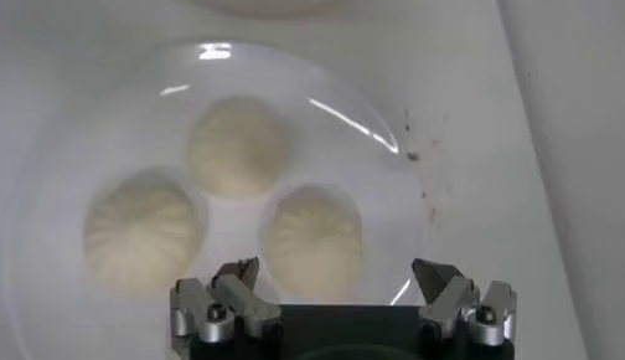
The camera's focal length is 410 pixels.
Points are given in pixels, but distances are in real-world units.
Operator: Distance between the spot at pixel (506,26) and the spot at pixel (378,60) please
Robot: Approximately 0.177 m.
Operator: I want to know how far the spot at pixel (378,60) is from the camera.
Robot: Approximately 0.411 m.
Operator: Give the depth of the spot at pixel (506,26) relative to the camera.
Robot: Approximately 0.468 m.
